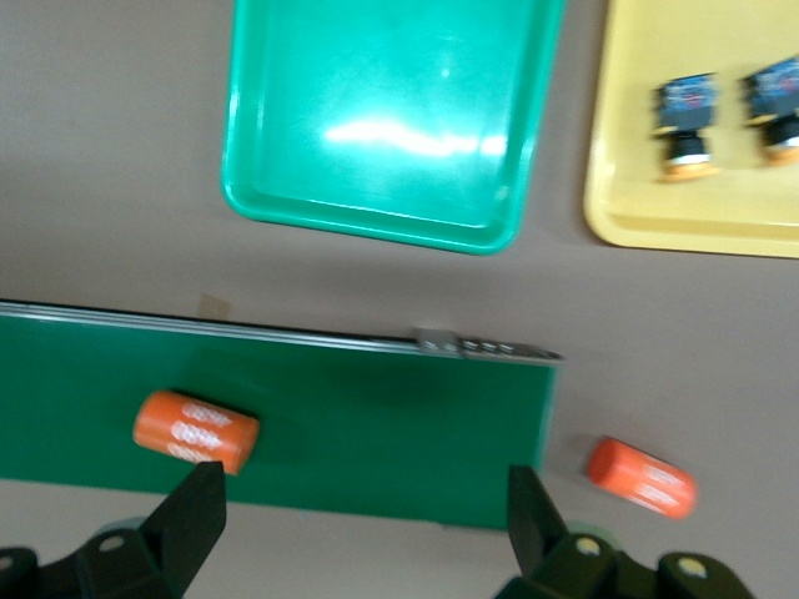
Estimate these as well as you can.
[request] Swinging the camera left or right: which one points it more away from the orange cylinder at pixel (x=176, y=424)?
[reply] right
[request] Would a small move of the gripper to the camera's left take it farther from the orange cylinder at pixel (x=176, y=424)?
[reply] no
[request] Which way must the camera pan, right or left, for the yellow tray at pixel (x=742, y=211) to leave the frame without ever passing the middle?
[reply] left
